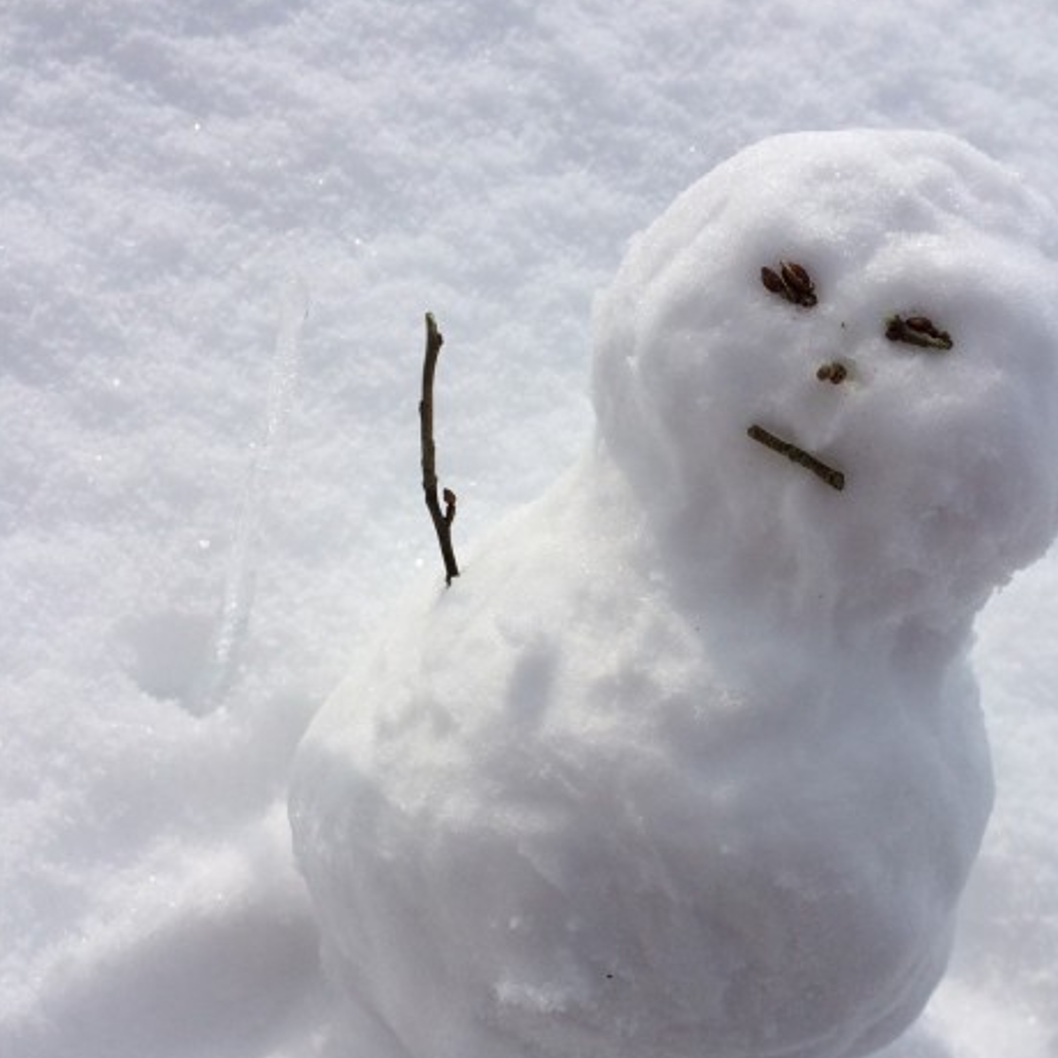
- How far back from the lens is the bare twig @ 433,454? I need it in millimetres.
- The bare twig @ 433,454 sits about 749 mm away.
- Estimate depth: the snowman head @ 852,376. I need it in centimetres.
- 69.2 cm.
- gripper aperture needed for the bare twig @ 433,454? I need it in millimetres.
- My estimate is 4 mm.
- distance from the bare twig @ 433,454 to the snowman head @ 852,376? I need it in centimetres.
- Somewhere around 12.2 cm.
